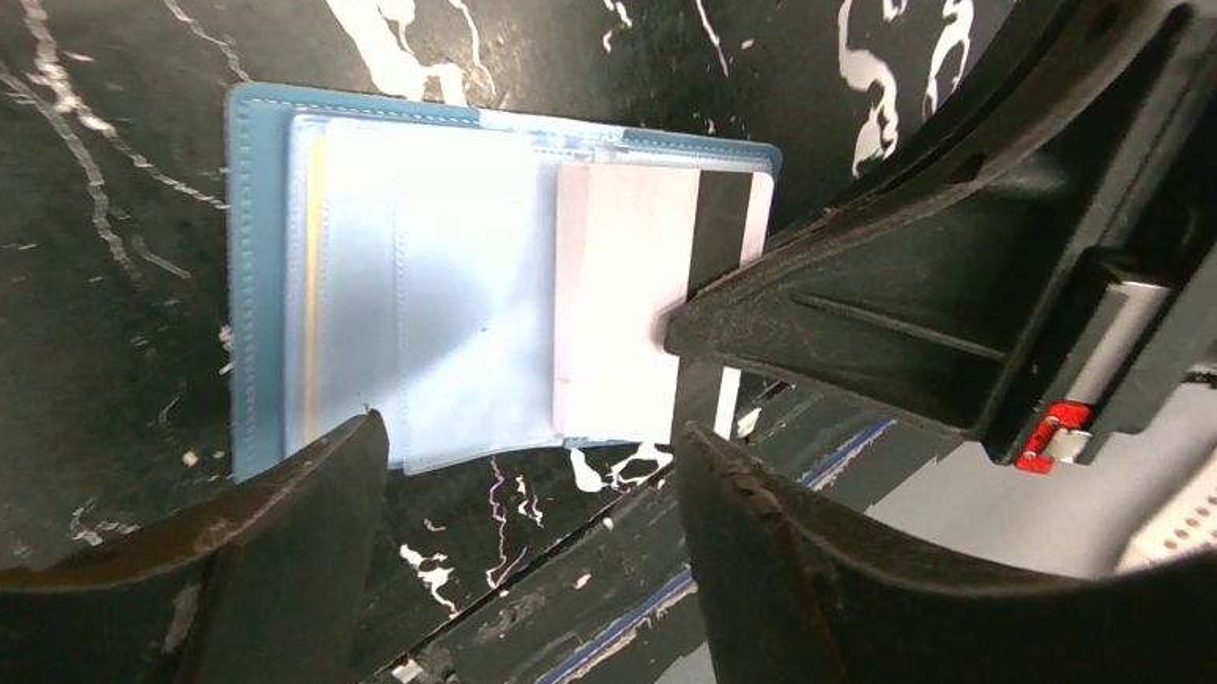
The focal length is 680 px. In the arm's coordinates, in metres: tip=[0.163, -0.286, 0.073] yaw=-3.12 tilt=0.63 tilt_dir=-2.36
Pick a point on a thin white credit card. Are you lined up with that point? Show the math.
Thin white credit card: pixel (614, 311)
Going straight down, the gripper lands at: (443, 343)
Error right in the picture ≈ 0.044 m
Error up in the picture ≈ 0.007 m
Picture right, in the arm's axes = (cos(yaw), sin(yaw)) = (cos(-3.12), sin(-3.12)) = (-1.000, -0.022)
Picture up, in the arm's axes = (-sin(yaw), cos(yaw)) = (0.022, -1.000)
Move = error right × picture right + error up × picture up = 0.044 × (-1.000, -0.022) + 0.007 × (0.022, -1.000) = (-0.044, -0.008) m
New position = tip + move = (0.163, -0.286) + (-0.044, -0.008) = (0.119, -0.294) m
Distance to move = √((-0.044)² + (-0.008)²) = 0.045 m
Lined up (within 0.02 m)? 0.045 ≥ 0.02, so no
